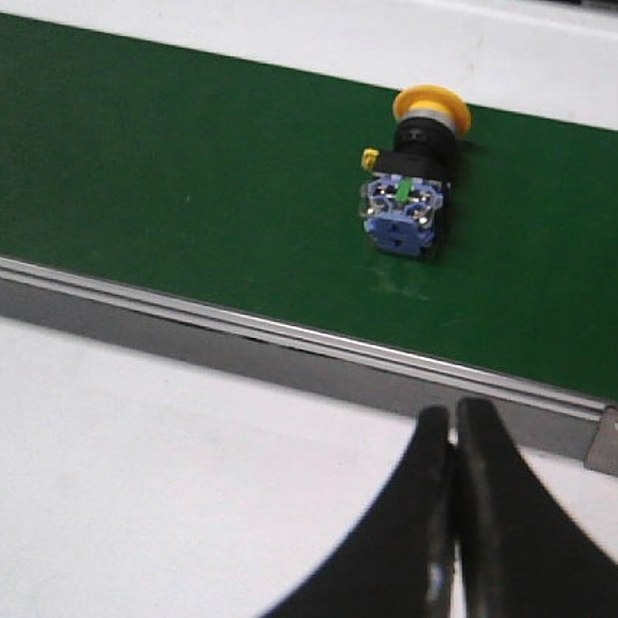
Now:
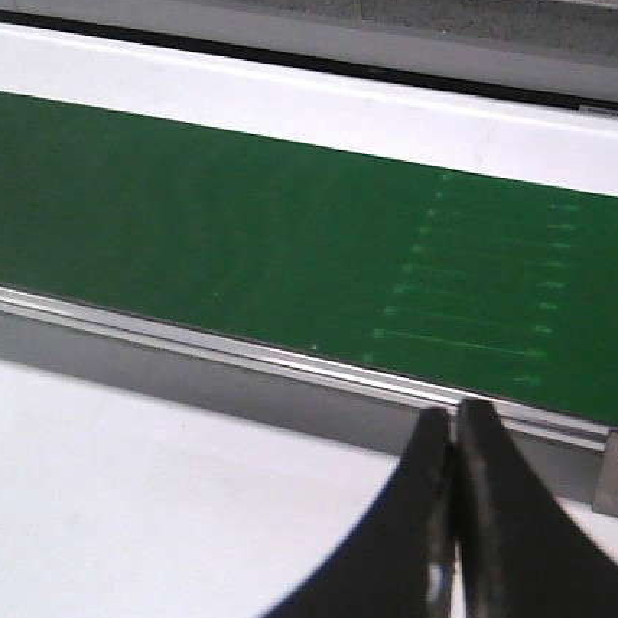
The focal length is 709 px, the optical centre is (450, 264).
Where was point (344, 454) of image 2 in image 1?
[333, 408]
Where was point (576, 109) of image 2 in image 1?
[578, 3]
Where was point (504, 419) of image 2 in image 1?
[499, 391]
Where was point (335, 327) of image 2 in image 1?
[319, 292]
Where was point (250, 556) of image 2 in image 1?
[242, 516]
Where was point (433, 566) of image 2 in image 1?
on the gripper
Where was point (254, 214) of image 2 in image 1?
[225, 155]
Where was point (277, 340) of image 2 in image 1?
[257, 307]
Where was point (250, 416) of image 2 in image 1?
[235, 369]
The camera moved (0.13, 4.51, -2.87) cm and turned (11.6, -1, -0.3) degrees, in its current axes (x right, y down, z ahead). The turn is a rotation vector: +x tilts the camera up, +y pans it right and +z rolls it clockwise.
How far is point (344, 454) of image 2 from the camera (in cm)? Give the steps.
In image 1: (333, 408)
Lens distortion: small
Corrected for the turn = (333, 408) rotated by (-11.6, 1, 0.3) degrees = (337, 565)
Shift in y = 565 - 454 = 111 px
Pixels from centre = 565 - 264 = 301 px
Depth = (focal length * move down - pixels from centre * move ahead) / shift = (709 * 4.51 - 301 * (-2.87)) / 111 = (3197.59 - (-863.87)) / 111 = 4061.46 / 111 = 36.6 cm
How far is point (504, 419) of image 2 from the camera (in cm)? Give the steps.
In image 1: (499, 391)
Lens distortion: small
Corrected for the turn = (499, 391) rotated by (-11.6, 1, 0.3) degrees = (514, 548)
Shift in y = 548 - 419 = 129 px
Pixels from centre = 548 - 264 = 284 px
Depth = (focal length * move down - pixels from centre * move ahead) / shift = (709 * 4.51 - 284 * (-2.87)) / 129 = (3197.59 - (-815.08)) / 129 = 4012.67 / 129 = 31.1 cm
